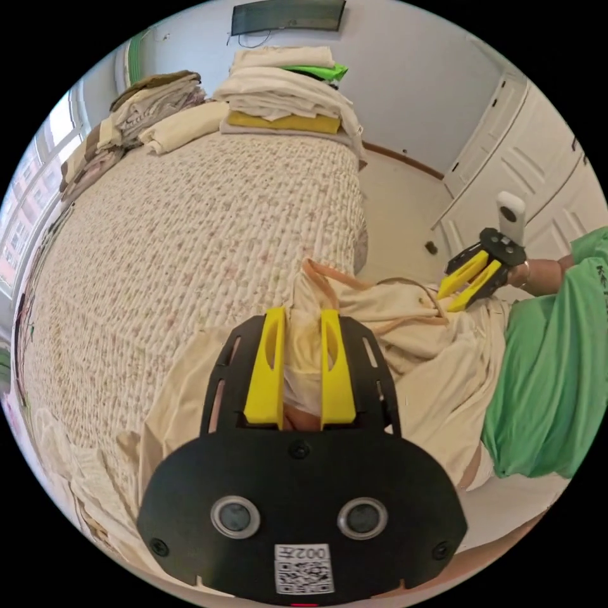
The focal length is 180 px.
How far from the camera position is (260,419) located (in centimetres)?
6.0

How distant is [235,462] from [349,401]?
48 millimetres

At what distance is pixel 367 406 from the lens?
0.063 m

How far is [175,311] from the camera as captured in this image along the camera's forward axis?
151mm

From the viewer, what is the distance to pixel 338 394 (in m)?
0.069

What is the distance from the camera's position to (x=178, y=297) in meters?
0.156

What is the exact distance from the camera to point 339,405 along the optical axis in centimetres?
6.5

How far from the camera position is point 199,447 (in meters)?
0.042

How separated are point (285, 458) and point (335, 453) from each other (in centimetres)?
1.5

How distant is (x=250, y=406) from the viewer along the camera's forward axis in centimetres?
6.3

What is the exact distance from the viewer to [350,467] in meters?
0.040

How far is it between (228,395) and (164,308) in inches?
5.79

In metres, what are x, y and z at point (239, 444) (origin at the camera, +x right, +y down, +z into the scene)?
(-0.022, 0.043, 0.045)

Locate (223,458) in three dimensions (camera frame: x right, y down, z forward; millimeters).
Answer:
(-26, 46, 40)

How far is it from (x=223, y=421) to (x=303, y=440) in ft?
0.107

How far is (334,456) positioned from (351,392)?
30 millimetres

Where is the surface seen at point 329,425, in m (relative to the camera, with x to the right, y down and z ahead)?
(0.009, 0.044, 0.060)
